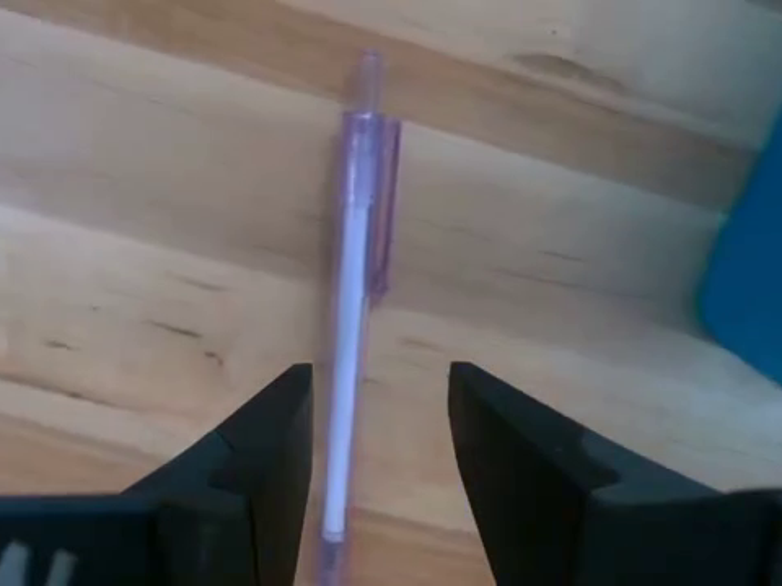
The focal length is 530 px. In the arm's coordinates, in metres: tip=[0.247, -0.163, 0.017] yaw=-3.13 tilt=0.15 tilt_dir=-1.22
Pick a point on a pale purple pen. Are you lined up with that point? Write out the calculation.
Pale purple pen: pixel (369, 127)
Going straight down, the gripper lands at: (384, 341)
Gap right in the picture: about -0.005 m
Gap up in the picture: about 0.053 m
Picture right, in the arm's axes = (cos(yaw), sin(yaw)) = (cos(-3.13), sin(-3.13)) = (-1.000, -0.012)
Picture up, in the arm's axes = (-sin(yaw), cos(yaw)) = (0.012, -1.000)
Move = gap right * picture right + gap up * picture up = -0.005 * (-1.000, -0.012) + 0.053 * (0.012, -1.000) = (0.006, -0.053) m
Goal = tip + move = (0.247, -0.163) + (0.006, -0.053) = (0.253, -0.216) m
Distance to move = sqrt(0.006^2 + (-0.053)^2) = 0.053 m
Lined up (within 0.02 m)? 0.053 >= 0.02, so no
